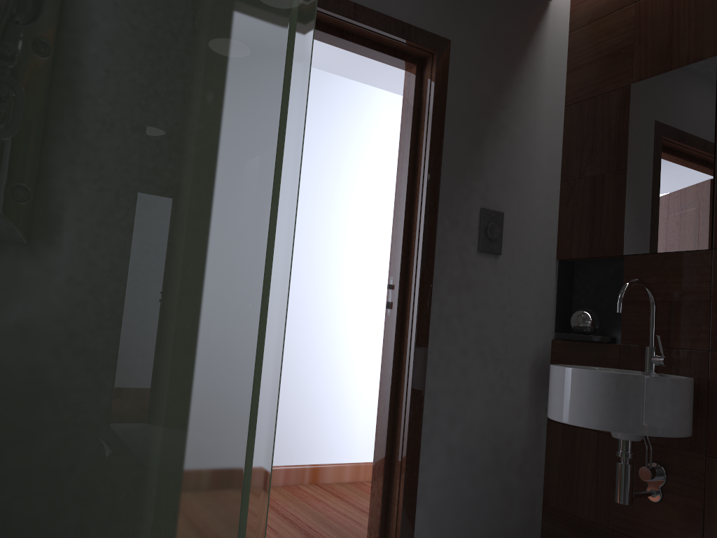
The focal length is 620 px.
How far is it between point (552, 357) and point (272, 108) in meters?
1.76

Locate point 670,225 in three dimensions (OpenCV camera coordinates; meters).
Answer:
(1.04, -0.14, 2.08)

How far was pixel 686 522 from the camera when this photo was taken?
192cm

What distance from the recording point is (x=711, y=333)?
6.32 feet

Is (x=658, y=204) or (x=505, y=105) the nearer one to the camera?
(x=658, y=204)

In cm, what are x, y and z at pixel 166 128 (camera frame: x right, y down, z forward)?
(-31, -22, 99)

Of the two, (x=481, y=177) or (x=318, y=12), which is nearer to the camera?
(x=318, y=12)

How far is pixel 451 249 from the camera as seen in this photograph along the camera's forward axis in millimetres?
2224

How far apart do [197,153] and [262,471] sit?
541 mm

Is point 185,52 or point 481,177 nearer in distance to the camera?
point 185,52

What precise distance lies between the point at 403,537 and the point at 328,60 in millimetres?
2656

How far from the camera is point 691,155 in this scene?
2.05 meters

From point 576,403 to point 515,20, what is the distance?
59.0 inches

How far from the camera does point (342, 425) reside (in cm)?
376

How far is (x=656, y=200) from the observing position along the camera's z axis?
214cm

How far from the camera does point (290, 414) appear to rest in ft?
11.8

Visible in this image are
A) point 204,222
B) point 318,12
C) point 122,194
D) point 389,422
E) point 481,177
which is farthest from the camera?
point 481,177

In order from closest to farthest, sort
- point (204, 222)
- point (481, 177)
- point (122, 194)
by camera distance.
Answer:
point (122, 194) → point (204, 222) → point (481, 177)

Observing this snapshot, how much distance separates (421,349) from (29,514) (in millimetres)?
1443

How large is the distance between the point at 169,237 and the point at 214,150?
165 mm

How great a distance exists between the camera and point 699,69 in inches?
81.2

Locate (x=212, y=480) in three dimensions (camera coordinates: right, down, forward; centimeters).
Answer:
(-24, 34, 100)

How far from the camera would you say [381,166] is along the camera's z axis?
13.1 feet
